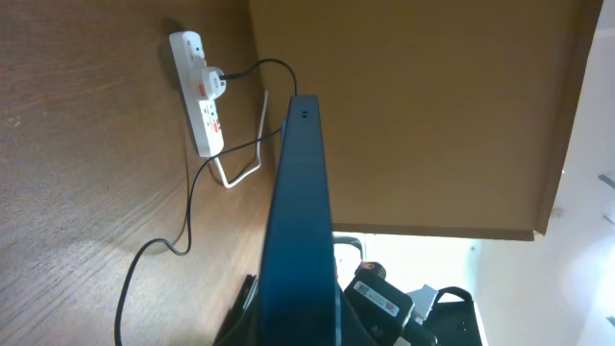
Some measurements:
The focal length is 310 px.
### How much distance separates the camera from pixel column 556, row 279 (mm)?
3023 mm

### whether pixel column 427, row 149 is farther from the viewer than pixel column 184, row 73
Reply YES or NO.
YES

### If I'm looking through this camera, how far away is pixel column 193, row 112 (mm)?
521 mm

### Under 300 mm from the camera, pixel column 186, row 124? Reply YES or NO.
NO

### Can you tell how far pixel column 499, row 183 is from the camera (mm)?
885 mm

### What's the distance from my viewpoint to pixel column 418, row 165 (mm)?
899 mm

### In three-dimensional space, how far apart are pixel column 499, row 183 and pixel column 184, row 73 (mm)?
860 mm

